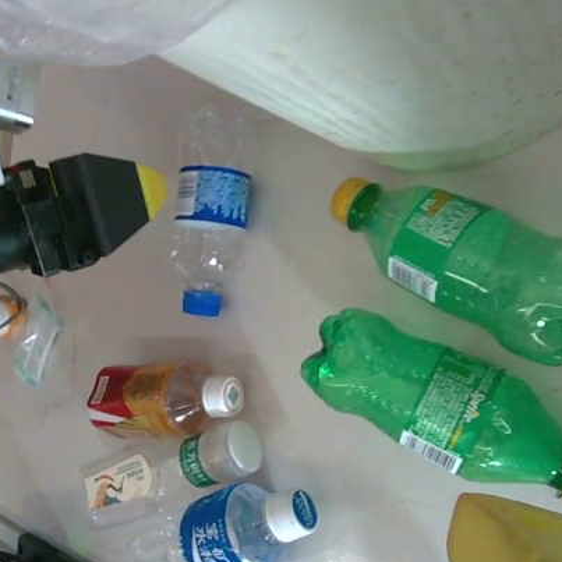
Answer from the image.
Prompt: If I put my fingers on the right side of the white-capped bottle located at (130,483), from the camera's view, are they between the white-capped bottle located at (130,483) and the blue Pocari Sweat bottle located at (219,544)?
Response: yes

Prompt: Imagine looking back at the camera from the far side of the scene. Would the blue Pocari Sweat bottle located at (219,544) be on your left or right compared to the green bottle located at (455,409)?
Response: right

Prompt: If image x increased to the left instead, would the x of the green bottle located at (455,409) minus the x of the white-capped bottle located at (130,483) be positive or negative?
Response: negative

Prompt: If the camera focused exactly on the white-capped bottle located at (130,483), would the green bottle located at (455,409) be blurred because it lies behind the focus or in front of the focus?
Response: in front of the focus

